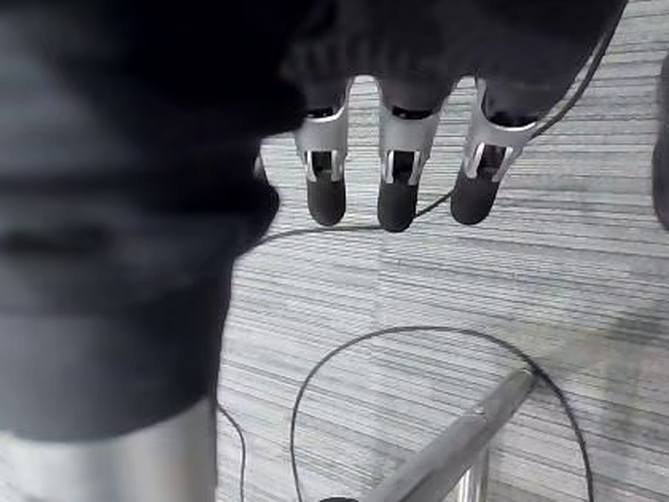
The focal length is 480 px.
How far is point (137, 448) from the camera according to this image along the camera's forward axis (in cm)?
6.0

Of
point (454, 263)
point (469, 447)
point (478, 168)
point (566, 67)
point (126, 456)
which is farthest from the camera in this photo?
point (454, 263)

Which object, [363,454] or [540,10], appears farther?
[363,454]

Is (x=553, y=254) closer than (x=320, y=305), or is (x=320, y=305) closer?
(x=553, y=254)

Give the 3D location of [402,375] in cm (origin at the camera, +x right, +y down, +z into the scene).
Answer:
(9.8, 18.0, 67.7)

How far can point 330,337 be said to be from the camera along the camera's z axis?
743mm

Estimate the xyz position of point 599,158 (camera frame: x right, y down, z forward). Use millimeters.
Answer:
(302, -103, 567)

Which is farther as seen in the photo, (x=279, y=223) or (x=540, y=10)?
(x=279, y=223)

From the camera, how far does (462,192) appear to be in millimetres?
163

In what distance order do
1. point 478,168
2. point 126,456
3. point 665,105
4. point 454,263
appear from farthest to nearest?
point 454,263, point 665,105, point 478,168, point 126,456

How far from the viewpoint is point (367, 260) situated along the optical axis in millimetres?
716

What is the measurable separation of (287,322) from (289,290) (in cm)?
5.3

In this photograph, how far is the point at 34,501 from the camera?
0.06 metres

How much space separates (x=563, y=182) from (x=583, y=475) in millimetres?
353

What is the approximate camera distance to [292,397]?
2.556ft

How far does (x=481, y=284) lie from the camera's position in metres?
0.62

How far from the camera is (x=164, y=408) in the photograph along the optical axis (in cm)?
6.0

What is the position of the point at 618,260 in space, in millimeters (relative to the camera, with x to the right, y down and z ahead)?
(322, 12, 549)

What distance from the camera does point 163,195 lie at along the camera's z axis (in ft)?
0.17

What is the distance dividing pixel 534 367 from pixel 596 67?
1.146ft

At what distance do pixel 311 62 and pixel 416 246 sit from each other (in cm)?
61.8

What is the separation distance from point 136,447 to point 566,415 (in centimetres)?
61.7

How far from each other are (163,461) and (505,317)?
1.969 feet
